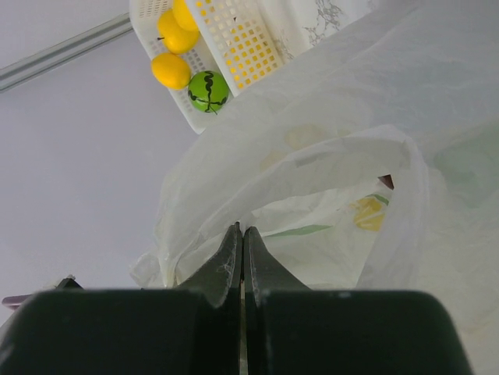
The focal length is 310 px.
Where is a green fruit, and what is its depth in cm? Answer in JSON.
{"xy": [208, 89], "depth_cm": 59.6}
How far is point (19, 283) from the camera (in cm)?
66.4
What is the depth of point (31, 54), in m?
0.613
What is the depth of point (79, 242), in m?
0.699
